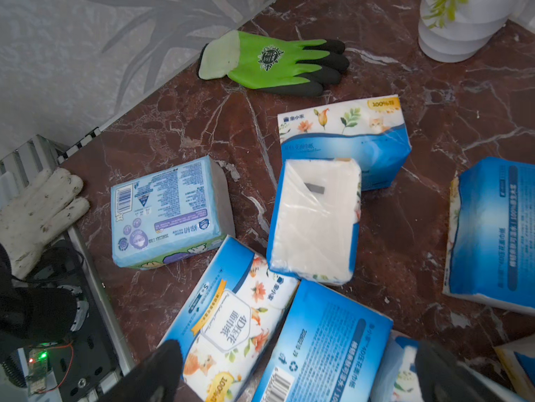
Suppose I mirror this picture across its horizontal axis. Would the tissue pack @ column 171, row 208 then appear on the right or left?
1) left
2) right
Answer: 1) left
If you scatter-plot the objects' pixel coordinates on matplotlib's default y-up axes without inverting them, which of the floral pack @ column 223, row 327 or the tissue pack @ column 171, row 208 is plotted lower?
1) the floral pack
2) the tissue pack
Answer: 2) the tissue pack
Taking the top-left corner as the origin, which would have the minimum y pixel coordinate, the tissue pack @ column 171, row 208 or the floral pack @ column 223, row 327?
1) the floral pack
2) the tissue pack
Answer: 2) the tissue pack
